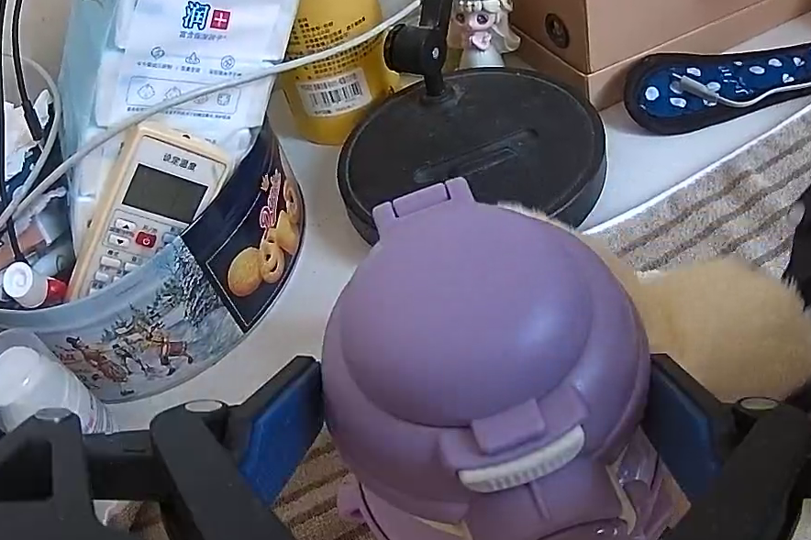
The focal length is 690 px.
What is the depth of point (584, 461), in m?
0.123
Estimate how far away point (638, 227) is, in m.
0.377
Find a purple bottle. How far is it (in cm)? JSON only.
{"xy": [484, 347], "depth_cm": 12.2}
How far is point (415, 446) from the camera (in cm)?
12.3
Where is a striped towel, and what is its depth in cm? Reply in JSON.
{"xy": [734, 206], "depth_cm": 37.8}
